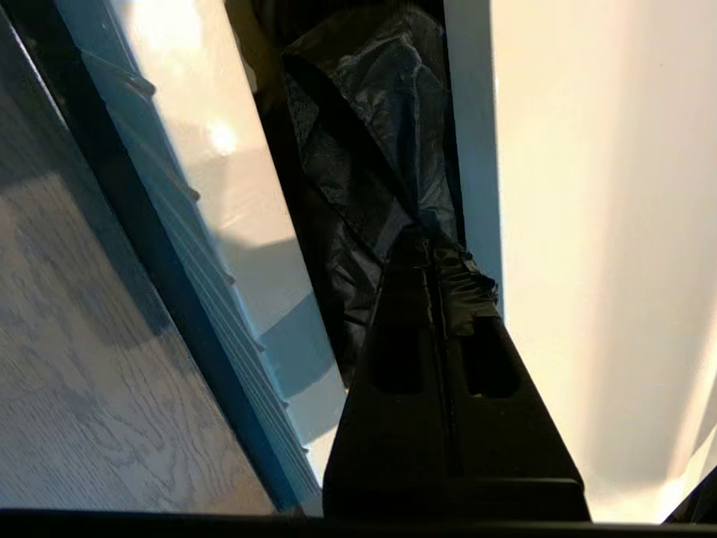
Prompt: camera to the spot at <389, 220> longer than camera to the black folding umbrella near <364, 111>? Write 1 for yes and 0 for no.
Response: 1

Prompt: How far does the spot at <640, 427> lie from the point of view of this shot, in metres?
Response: Maybe 0.291 m.

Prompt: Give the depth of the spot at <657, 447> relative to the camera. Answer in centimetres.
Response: I'd estimate 32.9 cm.

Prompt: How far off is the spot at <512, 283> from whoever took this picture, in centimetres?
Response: 16.4 cm.

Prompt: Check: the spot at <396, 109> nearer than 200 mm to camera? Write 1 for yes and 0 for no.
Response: 1

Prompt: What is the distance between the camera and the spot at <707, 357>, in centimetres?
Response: Approximately 31.2 cm.

